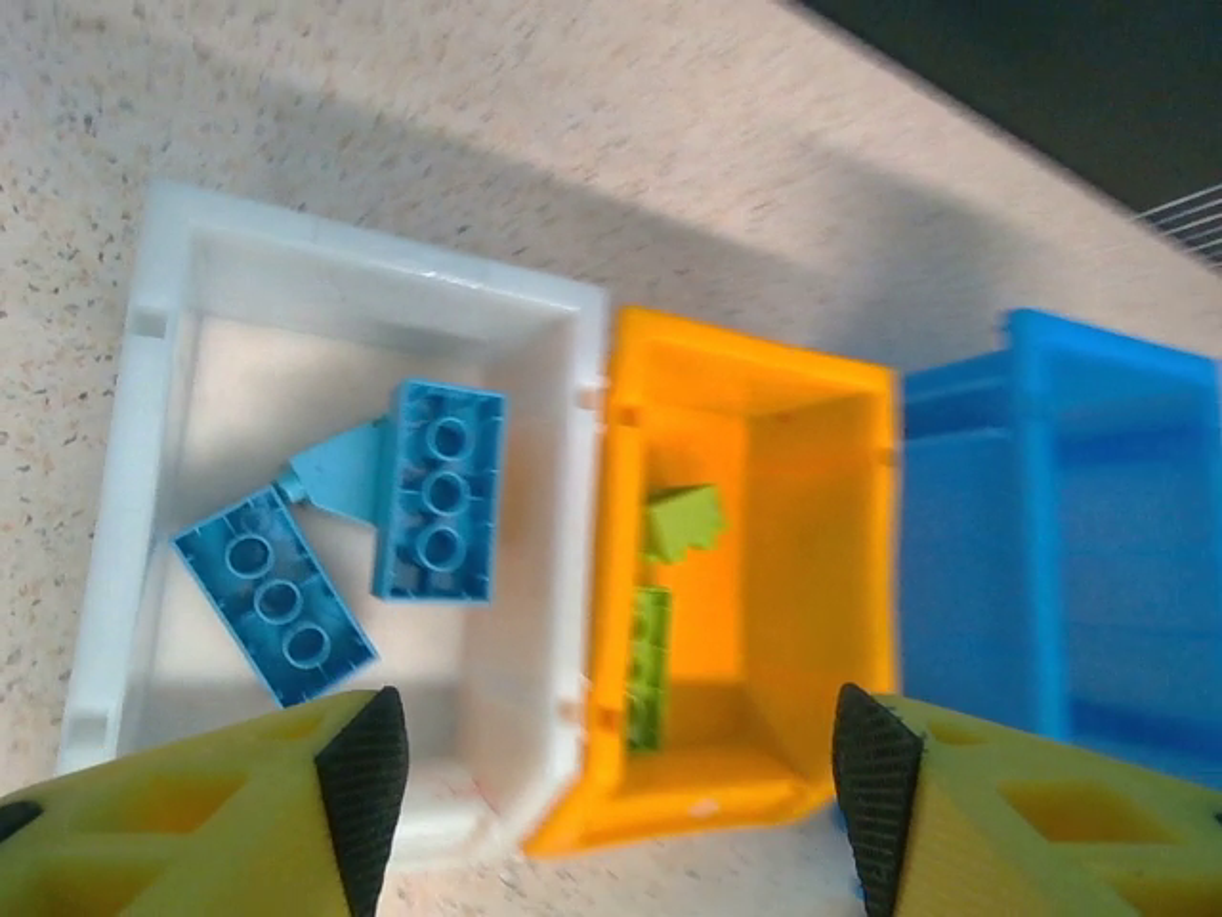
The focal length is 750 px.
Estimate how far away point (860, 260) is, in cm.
39.3
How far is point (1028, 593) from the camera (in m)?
0.259
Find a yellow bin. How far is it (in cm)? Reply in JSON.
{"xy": [841, 574], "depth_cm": 28.5}
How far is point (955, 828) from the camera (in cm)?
6.2
